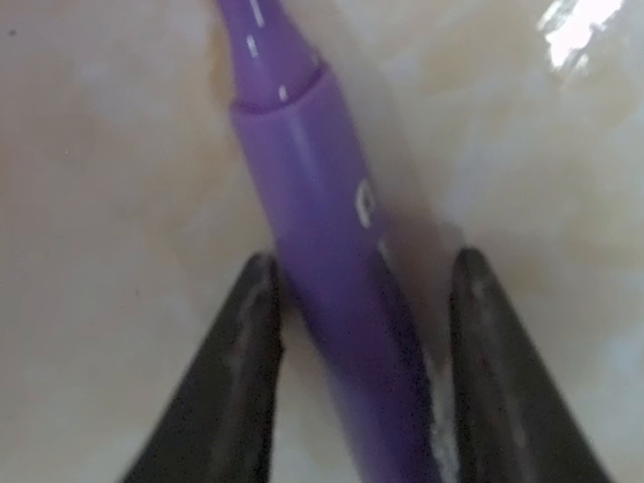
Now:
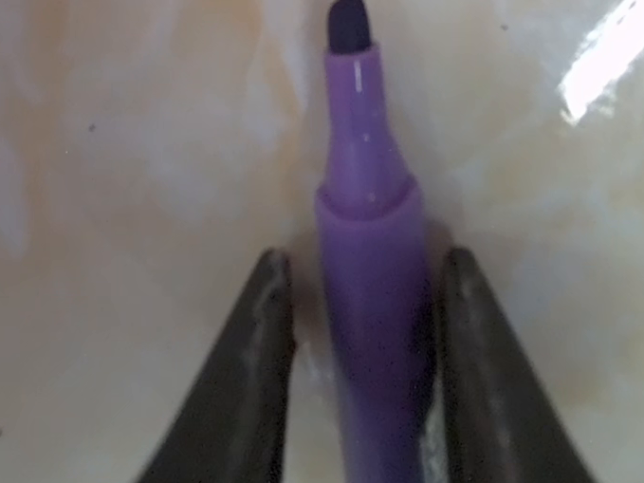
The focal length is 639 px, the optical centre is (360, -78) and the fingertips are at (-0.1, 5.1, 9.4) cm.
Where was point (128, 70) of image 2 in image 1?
out of view
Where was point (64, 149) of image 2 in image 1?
out of view
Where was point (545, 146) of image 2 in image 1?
[482, 31]
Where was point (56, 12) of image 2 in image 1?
out of view
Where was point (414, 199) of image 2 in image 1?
[326, 87]
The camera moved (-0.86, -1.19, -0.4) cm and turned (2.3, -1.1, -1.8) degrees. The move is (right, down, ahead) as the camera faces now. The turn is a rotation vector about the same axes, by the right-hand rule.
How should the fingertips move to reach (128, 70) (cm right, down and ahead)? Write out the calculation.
Match in image 1: out of view, so can't triangulate
Estimated depth ≈ 9.5 cm
Right of the camera = (x − centre x) × depth / focal length = (128 − 360) × 9.5 / 639 = -3.4 cm
Down from the camera = (y − centre y) × depth / focal length = (70 − (-78)) × 9.5 / 639 = 2.2 cm
Offset = (right, down, depth) − fingertips = (-3.4, 2.2, 9.5) − (-0.1, 5.1, 9.4) = (-3.3, -2.9, 0.1) cm
Between the fingers? no
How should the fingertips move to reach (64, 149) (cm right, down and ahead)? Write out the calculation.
Match in image 1: out of view, so can't triangulate
Estimated depth ≈ 9.7 cm
Right of the camera ≈ -4.5 cm
Down from the camera ≈ 3.2 cm
Offset = (right, down, depth) − fingertips = (-4.5, 3.2, 9.7) − (-0.1, 5.1, 9.4) = (-4.4, -1.9, 0.3) cm
Between the fingers? maybe
